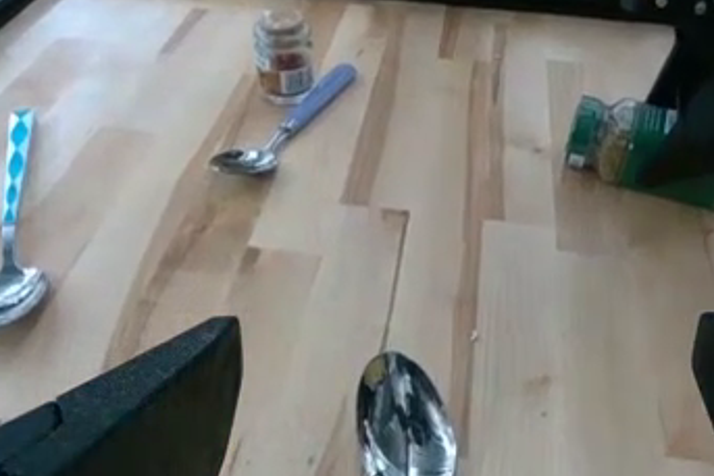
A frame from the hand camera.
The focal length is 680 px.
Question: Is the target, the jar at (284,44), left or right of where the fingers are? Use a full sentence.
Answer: The side of the gripper that the jar at (284,44) is on is the left.

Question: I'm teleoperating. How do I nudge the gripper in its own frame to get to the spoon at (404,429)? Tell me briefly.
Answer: It's 12mm left, 119mm down and 136mm forward in the gripper's frame.

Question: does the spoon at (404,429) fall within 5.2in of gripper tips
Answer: Nope.

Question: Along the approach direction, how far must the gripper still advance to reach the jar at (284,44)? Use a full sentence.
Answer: Projected onto the approach axis, the distance from the fingertips to the jar at (284,44) comes to 379mm.

